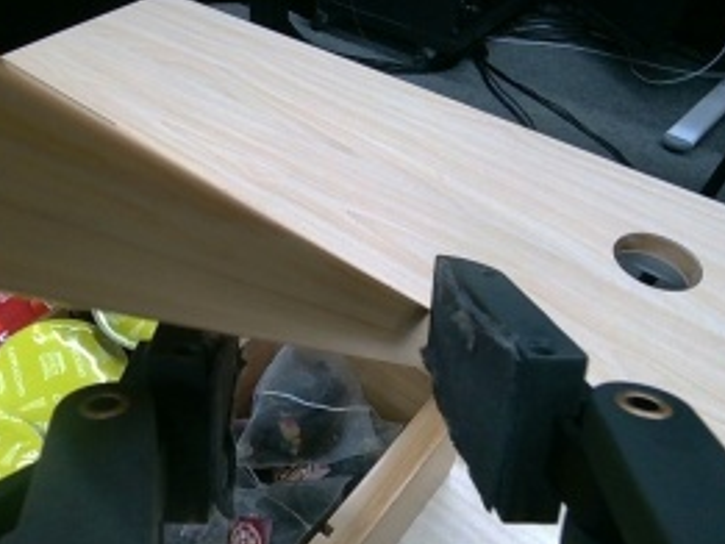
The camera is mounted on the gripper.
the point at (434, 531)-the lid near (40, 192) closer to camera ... the lid near (40, 192)
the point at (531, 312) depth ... 85 millimetres
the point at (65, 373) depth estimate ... 213 millimetres
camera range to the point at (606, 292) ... 369 millimetres
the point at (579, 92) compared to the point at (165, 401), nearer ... the point at (165, 401)
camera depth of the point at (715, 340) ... 350 millimetres
